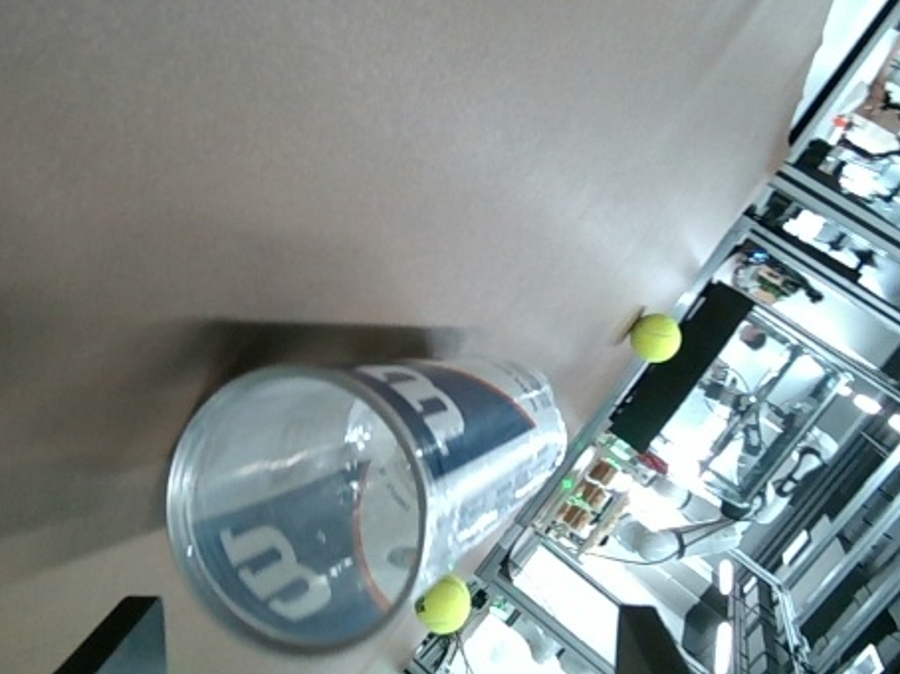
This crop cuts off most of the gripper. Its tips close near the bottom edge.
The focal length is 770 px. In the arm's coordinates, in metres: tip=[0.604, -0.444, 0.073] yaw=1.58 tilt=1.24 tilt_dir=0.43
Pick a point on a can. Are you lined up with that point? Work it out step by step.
Can: at (320, 506)
Spot straight below the gripper: (138, 419)
Gap right in the picture ≈ 0.018 m
Gap up in the picture ≈ -0.070 m
Picture right, in the arm's axes = (cos(yaw), sin(yaw)) = (cos(1.58), sin(1.58)) = (-0.009, 1.000)
Picture up, in the arm's axes = (-sin(yaw), cos(yaw)) = (-1.000, -0.009)
Move = gap right * picture right + gap up * picture up = 0.018 * (-0.009, 1.000) + (-0.070) * (-1.000, -0.009) = (0.070, 0.019) m
Target = tip + move = (0.604, -0.444) + (0.070, 0.019) = (0.674, -0.425) m
Distance to move = sqrt(0.070^2 + 0.019^2) = 0.073 m
Lined up (within 0.02 m)? 0.073 >= 0.02, so no
